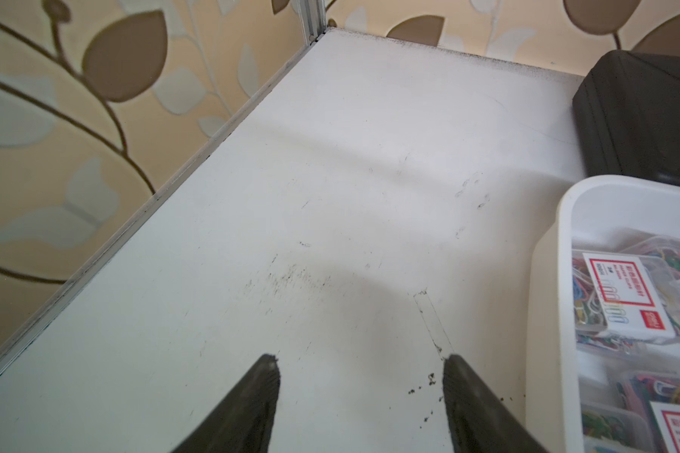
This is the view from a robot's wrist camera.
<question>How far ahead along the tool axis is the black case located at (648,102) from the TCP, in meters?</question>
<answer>approximately 0.197 meters</answer>
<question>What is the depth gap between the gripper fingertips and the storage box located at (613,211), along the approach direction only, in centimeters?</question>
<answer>approximately 12.3 centimeters</answer>
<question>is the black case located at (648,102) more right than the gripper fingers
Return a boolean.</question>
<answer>true</answer>
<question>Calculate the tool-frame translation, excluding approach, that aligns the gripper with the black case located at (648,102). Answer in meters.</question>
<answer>right: 0.268 meters / up: 0.078 meters</answer>
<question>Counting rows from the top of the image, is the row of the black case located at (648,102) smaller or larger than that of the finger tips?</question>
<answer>smaller</answer>
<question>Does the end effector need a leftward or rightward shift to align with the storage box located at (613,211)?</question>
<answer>right</answer>
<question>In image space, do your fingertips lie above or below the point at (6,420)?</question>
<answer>above</answer>
